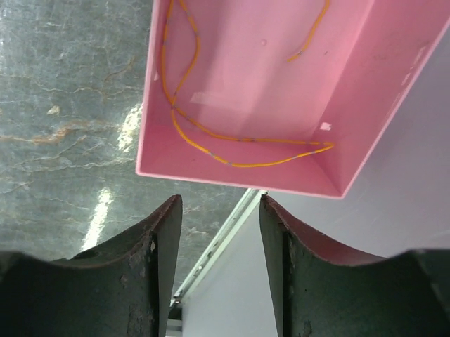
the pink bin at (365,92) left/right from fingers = right by 4.1 in
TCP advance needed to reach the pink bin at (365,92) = 3.3 in
